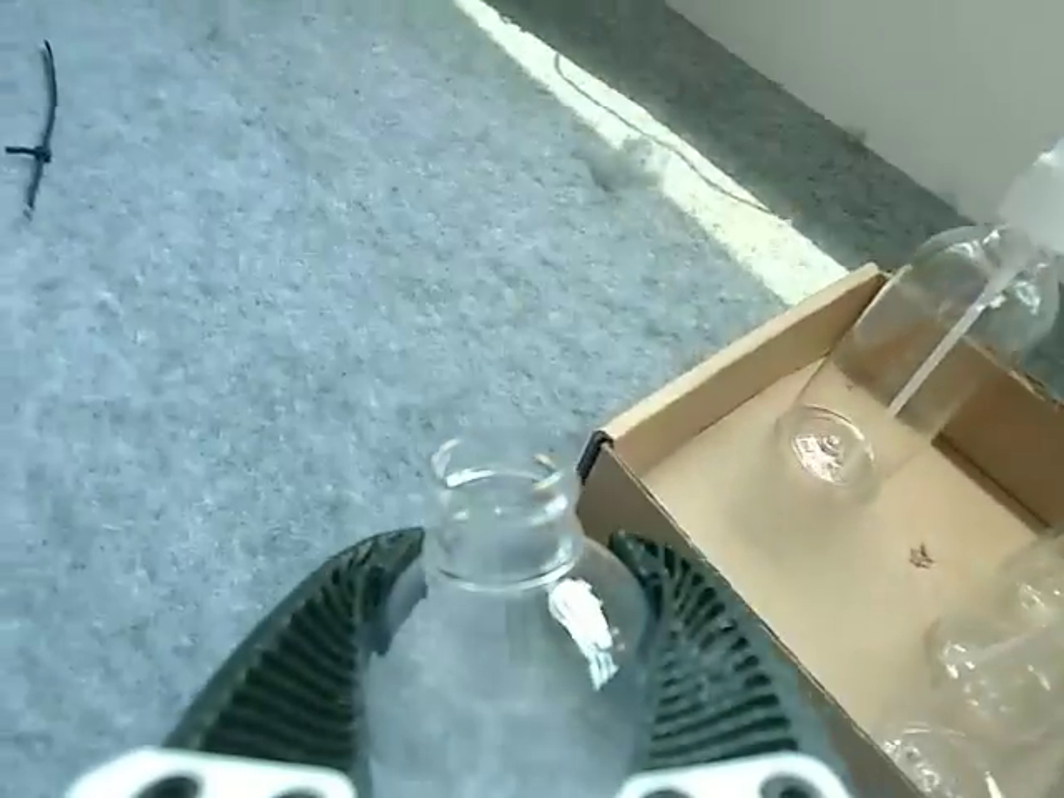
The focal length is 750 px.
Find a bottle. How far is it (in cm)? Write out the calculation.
Location: (507, 672)
Edge pixels: (382, 613), (654, 627)
Span in pixels = √((654 - 382)² + (627 - 613)²) = 272 px
Actual span ≈ 3.8 cm
Distance from the camera = focal length · actual span / span in pixels = 750 · 3.8 / 272 = 10.5 cm
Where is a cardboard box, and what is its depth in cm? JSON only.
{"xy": [848, 594], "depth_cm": 23.3}
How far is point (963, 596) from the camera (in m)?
0.242
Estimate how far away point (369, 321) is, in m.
0.259
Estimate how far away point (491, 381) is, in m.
0.256
